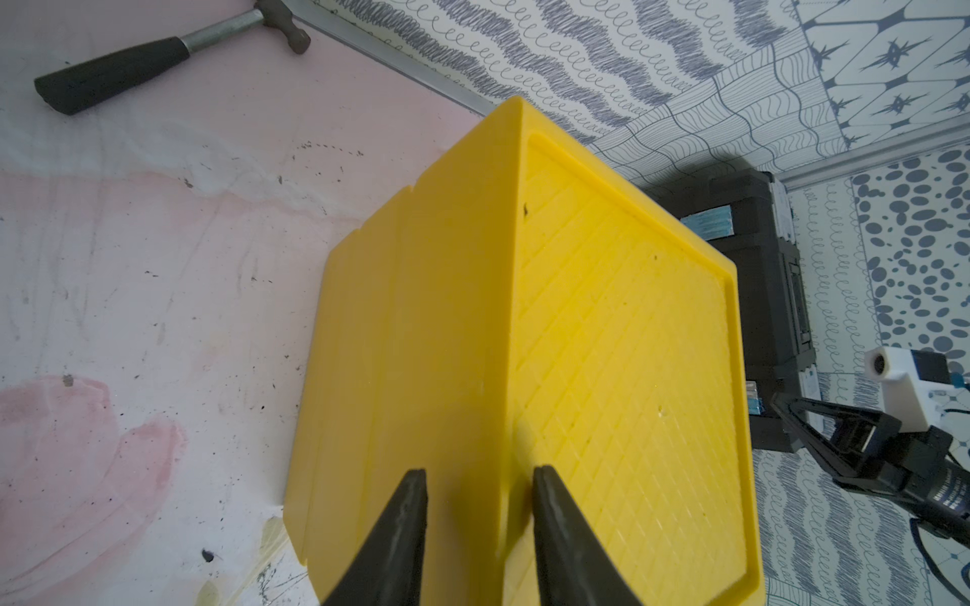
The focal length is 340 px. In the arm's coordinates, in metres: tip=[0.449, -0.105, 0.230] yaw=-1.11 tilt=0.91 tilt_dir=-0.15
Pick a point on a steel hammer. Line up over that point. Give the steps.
Steel hammer: pixel (143, 57)
Spot straight below the gripper: (480, 488)
Gap right in the picture ≈ -0.131 m
Gap up in the picture ≈ 0.218 m
Picture right, in the arm's axes = (cos(yaw), sin(yaw)) = (cos(-1.11), sin(-1.11)) = (0.445, -0.896)
Picture up, in the arm's axes = (-sin(yaw), cos(yaw)) = (0.896, 0.445)
Move = gap right × picture right + gap up × picture up = -0.131 × (0.445, -0.896) + 0.218 × (0.896, 0.445) = (0.137, 0.214) m
New position = tip + move = (0.449, -0.105) + (0.137, 0.214) = (0.586, 0.109) m
Length of the move = √(0.137² + 0.214²) = 0.254 m
Lined up before the move (within 0.02 m)? 0.254 ≥ 0.02, so no
